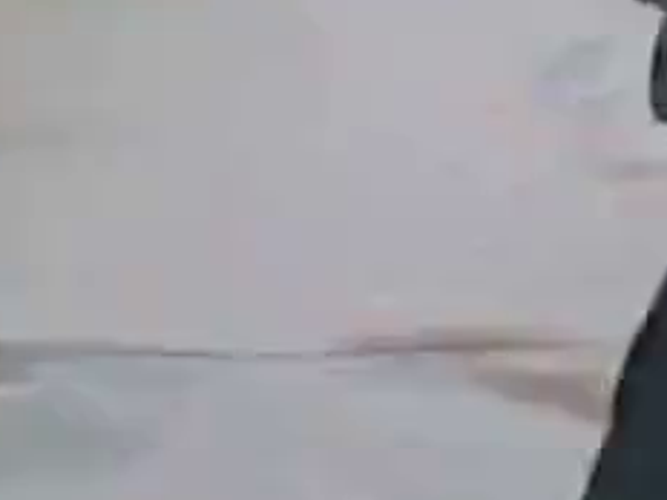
How far does the camera sit from the point at (30, 386) in inches? Roughly 12.5 inches
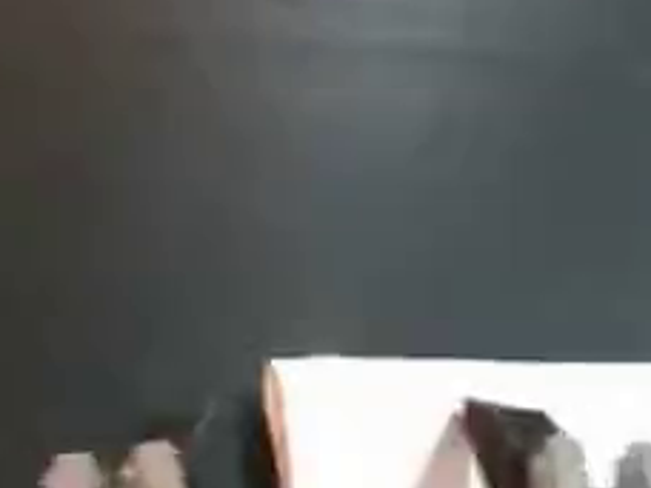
How far does the camera sit from the point at (64, 112) in inches? Roughly 12.7 inches
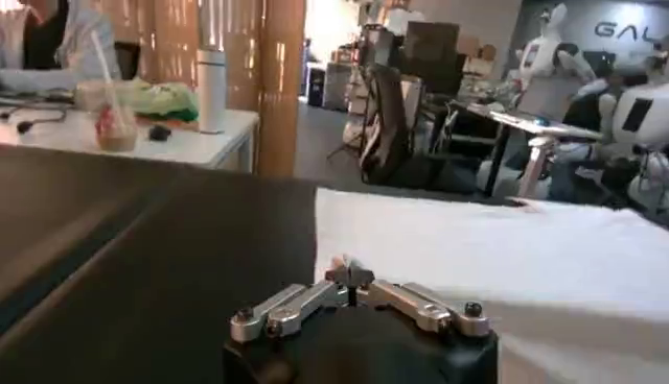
How far does the camera sit from the point at (235, 255) in inches? Roughly 15.3 inches
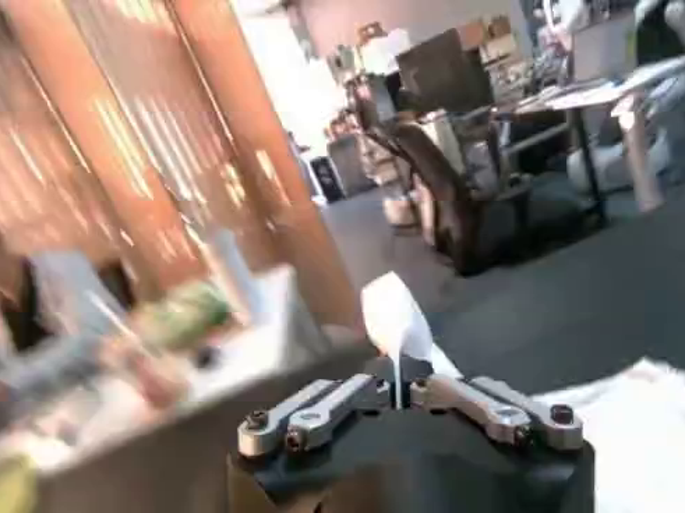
How far does the camera sit from the point at (283, 53) in inches? Roughly 235.2 inches
